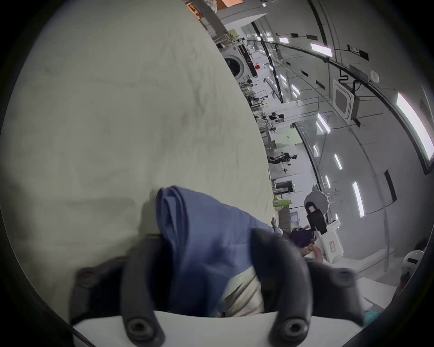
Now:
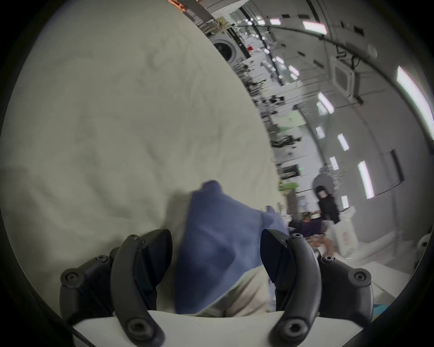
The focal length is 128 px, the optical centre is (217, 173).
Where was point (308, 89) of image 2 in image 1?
[308, 109]
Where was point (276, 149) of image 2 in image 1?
[272, 165]
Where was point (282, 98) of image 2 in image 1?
[281, 116]
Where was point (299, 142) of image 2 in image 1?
[294, 159]
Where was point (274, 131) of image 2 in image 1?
[271, 147]
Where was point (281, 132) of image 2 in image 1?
[278, 148]
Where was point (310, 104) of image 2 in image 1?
[308, 123]
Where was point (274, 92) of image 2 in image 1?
[274, 109]
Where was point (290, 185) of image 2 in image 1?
[284, 202]
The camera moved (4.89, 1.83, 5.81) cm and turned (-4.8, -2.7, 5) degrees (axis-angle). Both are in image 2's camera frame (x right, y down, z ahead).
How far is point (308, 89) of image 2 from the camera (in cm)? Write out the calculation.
Same point in image 1: (308, 109)
Lens distortion: too large to triangulate
Depth: about 480.0 cm
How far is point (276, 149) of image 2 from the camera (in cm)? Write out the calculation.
Same point in image 1: (272, 165)
Lens distortion: too large to triangulate
Depth: about 455.8 cm
